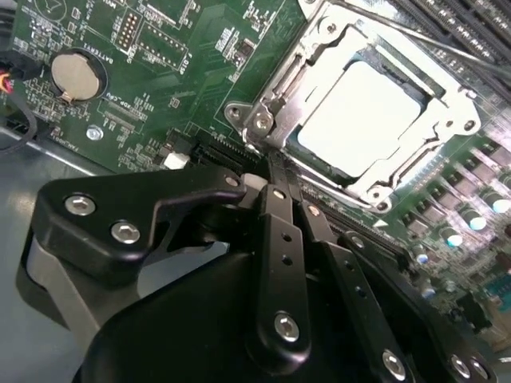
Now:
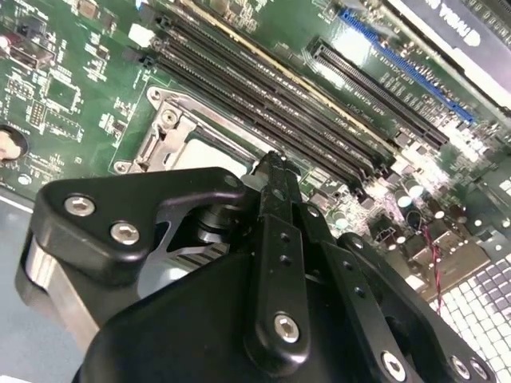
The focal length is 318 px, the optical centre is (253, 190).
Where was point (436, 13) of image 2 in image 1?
out of view
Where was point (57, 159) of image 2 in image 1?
[145, 102]
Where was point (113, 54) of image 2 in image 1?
out of view
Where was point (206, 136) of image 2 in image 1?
[375, 58]
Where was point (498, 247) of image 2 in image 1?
out of view
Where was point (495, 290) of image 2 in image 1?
out of view
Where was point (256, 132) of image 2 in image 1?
[438, 55]
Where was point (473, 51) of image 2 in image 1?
out of view
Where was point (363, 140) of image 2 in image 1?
out of view
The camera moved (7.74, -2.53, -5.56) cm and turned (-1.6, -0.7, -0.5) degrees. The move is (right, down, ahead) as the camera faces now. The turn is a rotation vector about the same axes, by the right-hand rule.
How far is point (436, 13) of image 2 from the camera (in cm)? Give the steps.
Match in image 1: out of view, so can't triangulate
Depth ≈ 8.7 cm
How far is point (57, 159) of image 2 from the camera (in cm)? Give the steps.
Match in image 1: (145, 102)
Lens distortion: small
With the camera's turn undone = (145, 102) rotated by (1.6, 0.7, 0.5) degrees = (149, 92)
Disparity in x = 149 - 57 = 92 px
Pixels from centre = 149 - 253 = -104 px
Depth = (focal length · move right - pixels from centre · move ahead) / disparity = (318 · 7.74 - (-104) · (-5.56)) / 92 = (2461.32 - 578.24) / 92 = 1883.08 / 92 = 20.5 cm
